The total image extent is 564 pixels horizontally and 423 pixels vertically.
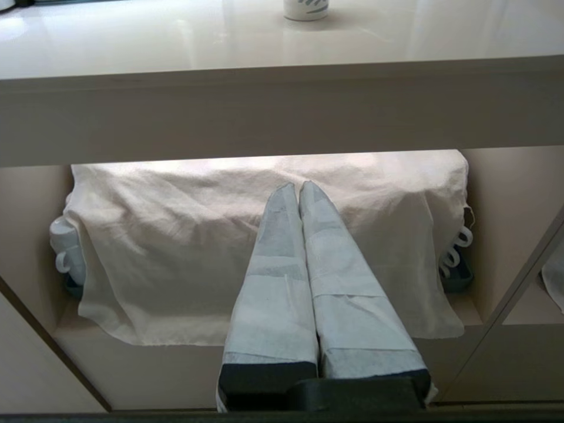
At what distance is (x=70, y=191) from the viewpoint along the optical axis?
748 mm

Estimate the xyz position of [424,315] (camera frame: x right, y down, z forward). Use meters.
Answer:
(0.257, 0.187, 0.700)

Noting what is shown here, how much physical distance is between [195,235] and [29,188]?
293 millimetres

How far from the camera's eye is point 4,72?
369 millimetres

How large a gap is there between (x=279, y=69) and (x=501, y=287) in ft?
1.790

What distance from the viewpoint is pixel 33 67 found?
37.4 centimetres

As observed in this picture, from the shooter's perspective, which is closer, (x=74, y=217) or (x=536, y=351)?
(x=74, y=217)

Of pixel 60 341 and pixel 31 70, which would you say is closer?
pixel 31 70

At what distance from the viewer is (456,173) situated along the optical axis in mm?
693

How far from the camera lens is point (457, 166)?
699mm

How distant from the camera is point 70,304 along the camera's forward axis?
2.427 feet

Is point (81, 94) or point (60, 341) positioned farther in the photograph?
point (60, 341)

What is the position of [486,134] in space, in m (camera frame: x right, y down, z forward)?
(0.224, -0.084, 0.430)

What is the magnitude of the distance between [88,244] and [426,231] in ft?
1.947

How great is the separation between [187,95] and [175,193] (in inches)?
13.65

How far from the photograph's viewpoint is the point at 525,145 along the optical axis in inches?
17.53

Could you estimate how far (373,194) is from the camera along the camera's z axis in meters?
0.668
